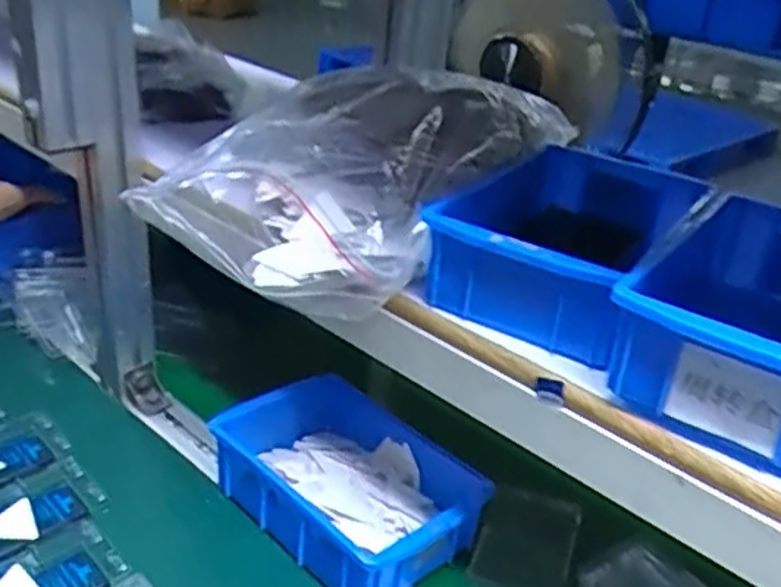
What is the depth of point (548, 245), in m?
0.506
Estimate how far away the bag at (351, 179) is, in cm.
58.5
